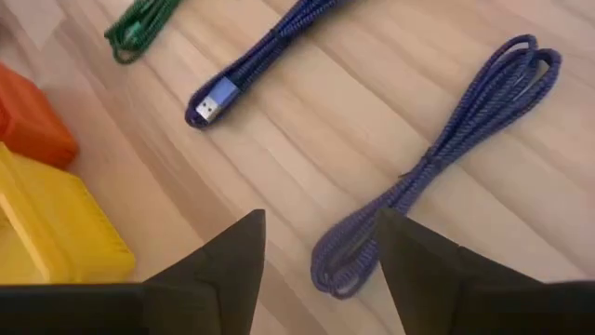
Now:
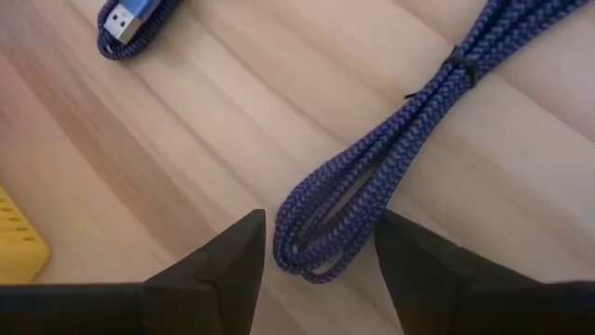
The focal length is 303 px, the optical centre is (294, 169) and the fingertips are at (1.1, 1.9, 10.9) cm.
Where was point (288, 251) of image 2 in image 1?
[321, 277]
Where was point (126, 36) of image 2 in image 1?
[211, 117]
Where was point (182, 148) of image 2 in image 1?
[241, 193]
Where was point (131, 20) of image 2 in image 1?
[215, 107]
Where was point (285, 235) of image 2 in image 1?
[320, 266]
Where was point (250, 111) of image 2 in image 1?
[289, 170]
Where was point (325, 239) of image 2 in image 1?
[347, 269]
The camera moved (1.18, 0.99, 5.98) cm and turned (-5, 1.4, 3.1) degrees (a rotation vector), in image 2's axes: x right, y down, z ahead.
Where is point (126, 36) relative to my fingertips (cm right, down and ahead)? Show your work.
In image 1: (211, 117)
Lens distortion: small
Corrected for the turn = (211, 117) rotated by (5, -1.4, -3.1) degrees = (198, 94)
Disparity in x = 198 − 126 = 72 px
Pixels from centre = 198 − 294 = -96 px
Depth = (focal length × move right − pixels from centre × move ahead) ÷ disparity = (303 × 1.18 − (-96) × 5.98) ÷ 72 = (357.54 − (-574.08)) ÷ 72 = 931.62 ÷ 72 = 12.9 cm
Right of the camera = (x − centre x) × depth ÷ focal length = (126 − 294) × 12.9 ÷ 303 = -7.2 cm
Down from the camera = (y − centre y) × depth ÷ focal length = (36 − 169) × 12.9 ÷ 303 = -5.7 cm
Offset = (right, down, depth) − fingertips = (-7.2, -5.7, 12.9) − (1.1, 1.9, 10.9) = (-8.3, -7.6, 2.0) cm
Between the fingers? no
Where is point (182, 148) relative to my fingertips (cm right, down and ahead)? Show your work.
In image 1: (241, 193)
Lens distortion: small
Corrected for the turn = (241, 193) rotated by (5, -1.4, -3.1) degrees = (234, 170)
Disparity in x = 234 − 182 = 52 px
Pixels from centre = 234 − 294 = -60 px
Depth = (focal length × move right − pixels from centre × move ahead) ÷ disparity = (303 × 1.18 − (-60) × 5.98) ÷ 52 = (357.54 − (-358.8)) ÷ 52 = 716.34 ÷ 52 = 13.8 cm
Right of the camera = (x − centre x) × depth ÷ focal length = (182 − 294) × 13.8 ÷ 303 = -5.1 cm
Down from the camera = (y − centre y) × depth ÷ focal length = (148 − 169) × 13.8 ÷ 303 = -1.0 cm
Offset = (right, down, depth) − fingertips = (-5.1, -1.0, 13.8) − (1.1, 1.9, 10.9) = (-6.2, -2.9, 2.9) cm
Between the fingers? no
